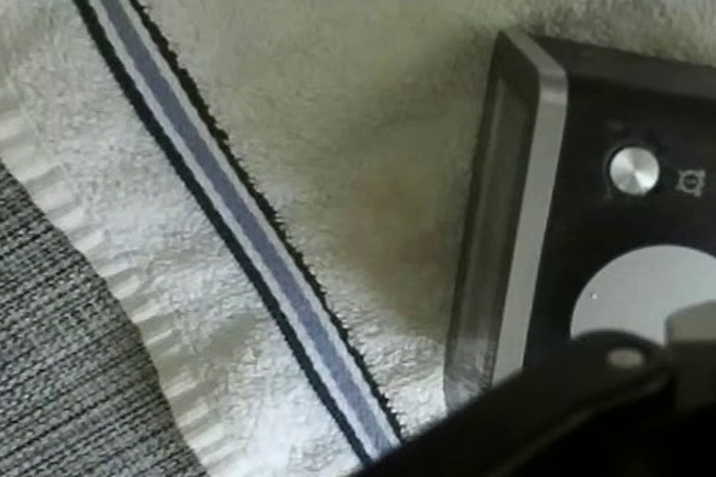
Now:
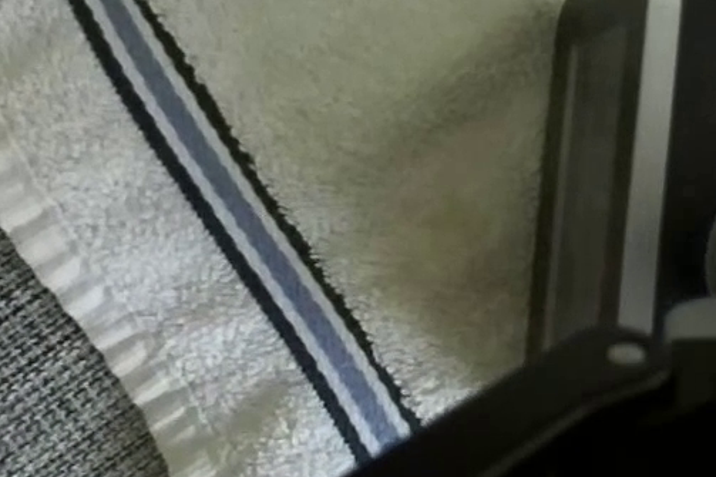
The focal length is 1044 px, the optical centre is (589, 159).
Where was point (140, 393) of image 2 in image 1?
[135, 314]
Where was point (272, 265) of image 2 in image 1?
[243, 223]
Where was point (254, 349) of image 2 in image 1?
[227, 289]
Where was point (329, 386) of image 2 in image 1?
[289, 323]
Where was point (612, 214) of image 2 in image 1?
[502, 262]
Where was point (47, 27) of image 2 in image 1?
[49, 9]
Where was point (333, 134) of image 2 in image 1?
[295, 121]
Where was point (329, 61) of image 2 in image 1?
[293, 59]
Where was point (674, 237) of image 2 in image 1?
[544, 297]
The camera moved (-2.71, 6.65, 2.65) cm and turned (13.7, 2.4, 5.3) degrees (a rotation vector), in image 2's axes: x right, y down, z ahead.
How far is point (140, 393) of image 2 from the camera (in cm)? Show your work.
Match in image 1: (135, 314)
Lens distortion: small
Without the rotation = (135, 314) rotated by (-13.7, -2.4, -5.3) degrees = (76, 639)
Parallax in y = 639 - 393 = 246 px
Pixels from centre = 639 - 159 = 480 px
Depth = (focal length × move down - pixels from centre × move ahead) / parallax = (1044 × 6.65 - 480 × 2.65) / 246 = (6942.6 - 1272) / 246 = 5670.6 / 246 = 23.1 cm
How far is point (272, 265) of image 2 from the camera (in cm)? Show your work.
Match in image 1: (243, 223)
Lens distortion: small
Without the rotation = (243, 223) rotated by (-13.7, -2.4, -5.3) degrees = (195, 522)
Parallax in y = 522 - 265 = 257 px
Pixels from centre = 522 - 159 = 363 px
Depth = (focal length × move down - pixels from centre × move ahead) / parallax = (1044 × 6.65 - 363 × 2.65) / 257 = (6942.6 - 961.95) / 257 = 5980.65 / 257 = 23.3 cm
